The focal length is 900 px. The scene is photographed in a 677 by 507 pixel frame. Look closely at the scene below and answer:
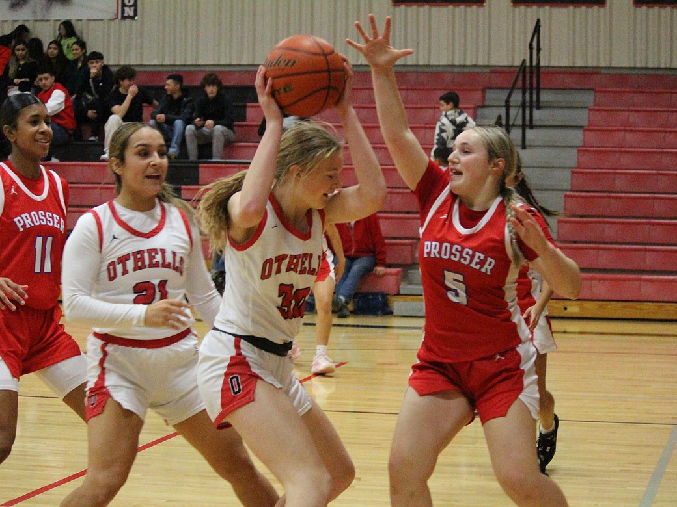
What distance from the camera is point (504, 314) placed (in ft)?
9.83

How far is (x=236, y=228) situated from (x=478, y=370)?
0.90 meters

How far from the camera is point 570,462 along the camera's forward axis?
462cm

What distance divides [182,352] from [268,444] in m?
0.60

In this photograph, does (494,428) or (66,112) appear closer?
(494,428)

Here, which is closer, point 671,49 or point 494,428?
point 494,428

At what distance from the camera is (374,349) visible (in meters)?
8.10

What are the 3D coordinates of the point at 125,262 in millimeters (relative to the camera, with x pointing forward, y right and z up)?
(2997, -707, -29)

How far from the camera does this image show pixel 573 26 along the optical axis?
531 inches

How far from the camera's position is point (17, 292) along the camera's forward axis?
333cm

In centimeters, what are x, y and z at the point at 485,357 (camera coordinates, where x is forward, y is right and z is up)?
(294, 48, -34)

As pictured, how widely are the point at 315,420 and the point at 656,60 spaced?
39.6 feet

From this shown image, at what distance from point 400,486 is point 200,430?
698mm

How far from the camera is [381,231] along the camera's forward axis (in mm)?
10438

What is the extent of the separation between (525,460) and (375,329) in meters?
6.55

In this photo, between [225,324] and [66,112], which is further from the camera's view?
[66,112]

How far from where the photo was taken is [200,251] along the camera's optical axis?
10.5 feet

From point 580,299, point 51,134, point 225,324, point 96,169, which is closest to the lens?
point 225,324

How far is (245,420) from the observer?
2637 millimetres

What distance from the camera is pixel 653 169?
11664mm

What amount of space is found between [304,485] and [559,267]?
104 centimetres

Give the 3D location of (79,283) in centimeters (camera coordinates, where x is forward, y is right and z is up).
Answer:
(289, -83, -10)

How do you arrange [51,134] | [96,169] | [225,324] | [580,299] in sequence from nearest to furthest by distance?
[225,324] < [51,134] < [580,299] < [96,169]
